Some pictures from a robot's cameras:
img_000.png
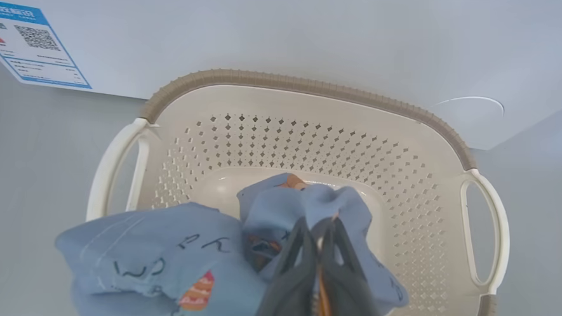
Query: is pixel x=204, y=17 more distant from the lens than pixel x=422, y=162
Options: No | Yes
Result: No
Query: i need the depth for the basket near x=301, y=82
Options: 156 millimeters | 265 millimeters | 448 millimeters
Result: 265 millimeters
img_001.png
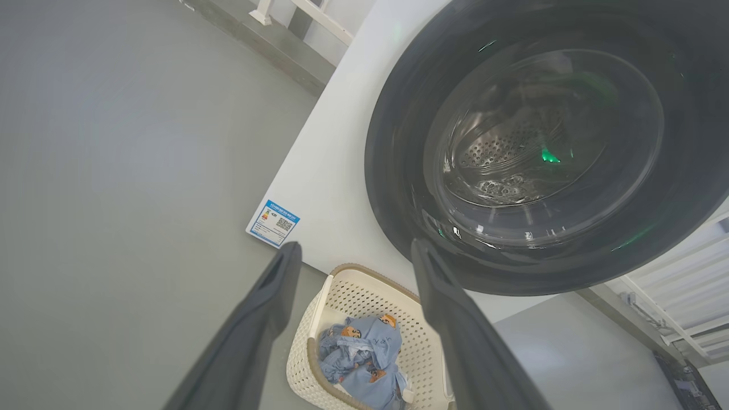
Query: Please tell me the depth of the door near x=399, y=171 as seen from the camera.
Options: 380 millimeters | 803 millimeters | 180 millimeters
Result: 380 millimeters
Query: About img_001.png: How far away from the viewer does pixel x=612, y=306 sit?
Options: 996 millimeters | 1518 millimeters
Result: 1518 millimeters
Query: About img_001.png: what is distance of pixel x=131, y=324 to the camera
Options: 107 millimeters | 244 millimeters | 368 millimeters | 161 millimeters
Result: 368 millimeters
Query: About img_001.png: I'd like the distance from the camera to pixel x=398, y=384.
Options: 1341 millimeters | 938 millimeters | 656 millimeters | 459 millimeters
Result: 459 millimeters
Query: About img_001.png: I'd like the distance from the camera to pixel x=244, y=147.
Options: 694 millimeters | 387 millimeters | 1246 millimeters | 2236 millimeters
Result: 694 millimeters
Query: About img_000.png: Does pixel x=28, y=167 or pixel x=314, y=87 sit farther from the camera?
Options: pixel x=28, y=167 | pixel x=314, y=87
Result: pixel x=28, y=167
